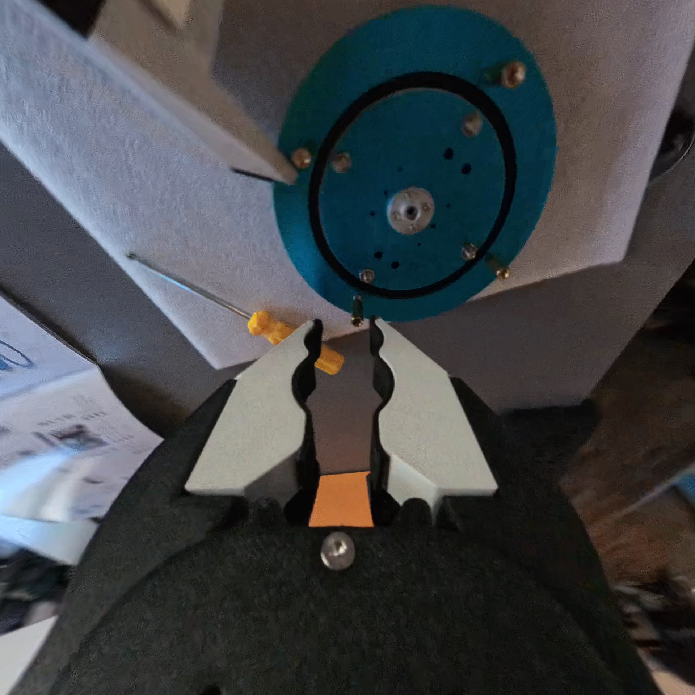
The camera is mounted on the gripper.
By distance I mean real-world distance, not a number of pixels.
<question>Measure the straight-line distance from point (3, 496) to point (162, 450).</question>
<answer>Around 426 mm</answer>
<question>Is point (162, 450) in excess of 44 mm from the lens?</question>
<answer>Yes</answer>
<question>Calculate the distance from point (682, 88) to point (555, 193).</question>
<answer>Around 56 mm</answer>
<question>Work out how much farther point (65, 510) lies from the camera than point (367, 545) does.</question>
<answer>Around 302 mm</answer>
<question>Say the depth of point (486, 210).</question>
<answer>Around 131 mm</answer>
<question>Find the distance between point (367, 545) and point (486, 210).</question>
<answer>Around 138 mm</answer>
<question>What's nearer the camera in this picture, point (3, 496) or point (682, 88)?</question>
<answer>Point (682, 88)</answer>
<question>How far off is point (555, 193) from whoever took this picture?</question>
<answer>Around 152 mm</answer>
